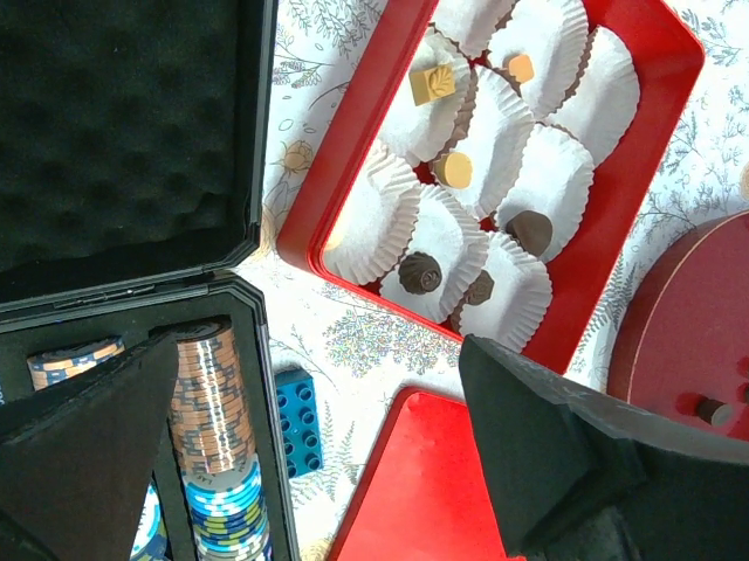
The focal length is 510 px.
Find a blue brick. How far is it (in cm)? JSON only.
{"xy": [294, 382], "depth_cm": 30.7}
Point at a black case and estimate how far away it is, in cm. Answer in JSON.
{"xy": [46, 125], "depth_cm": 17.8}
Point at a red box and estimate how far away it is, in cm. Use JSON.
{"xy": [664, 46], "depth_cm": 34.3}
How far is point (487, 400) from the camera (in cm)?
12.7
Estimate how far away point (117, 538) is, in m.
0.106
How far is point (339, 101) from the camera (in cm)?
30.6
